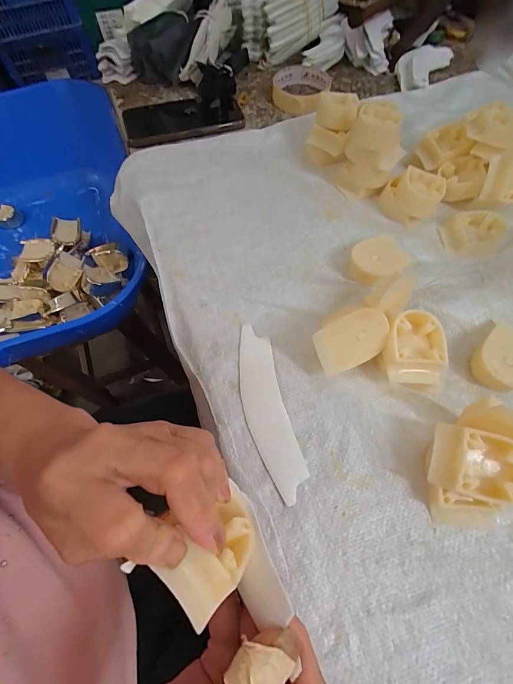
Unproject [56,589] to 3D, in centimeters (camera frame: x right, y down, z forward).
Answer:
(-12.8, 15.8, 20.9)

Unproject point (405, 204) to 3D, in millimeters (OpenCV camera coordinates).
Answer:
(169, -156, 373)

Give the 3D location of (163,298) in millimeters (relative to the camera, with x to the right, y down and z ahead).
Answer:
(-99, -46, 348)

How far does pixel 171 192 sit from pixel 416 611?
461 millimetres

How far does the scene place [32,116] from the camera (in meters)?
0.698

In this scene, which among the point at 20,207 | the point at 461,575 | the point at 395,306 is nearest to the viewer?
the point at 461,575

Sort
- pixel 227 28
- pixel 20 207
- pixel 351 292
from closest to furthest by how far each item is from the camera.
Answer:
pixel 351 292, pixel 227 28, pixel 20 207

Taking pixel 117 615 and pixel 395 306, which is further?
pixel 395 306

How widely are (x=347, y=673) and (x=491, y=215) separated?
0.438m

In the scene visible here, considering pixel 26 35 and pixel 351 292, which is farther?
pixel 26 35

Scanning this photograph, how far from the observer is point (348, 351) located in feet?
0.912

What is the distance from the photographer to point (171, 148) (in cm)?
44.2

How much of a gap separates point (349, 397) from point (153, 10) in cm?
60.7

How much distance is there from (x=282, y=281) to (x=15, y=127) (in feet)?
2.545

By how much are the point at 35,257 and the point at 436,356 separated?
63.6 centimetres

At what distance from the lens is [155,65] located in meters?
0.498

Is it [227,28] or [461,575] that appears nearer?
[461,575]

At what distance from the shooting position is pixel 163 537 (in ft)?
0.452

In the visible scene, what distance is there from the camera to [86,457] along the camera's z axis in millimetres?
142

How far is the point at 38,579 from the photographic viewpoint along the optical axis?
20.4cm

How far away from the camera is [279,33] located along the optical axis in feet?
1.765

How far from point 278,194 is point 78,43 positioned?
1.597m

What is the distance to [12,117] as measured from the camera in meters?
0.689
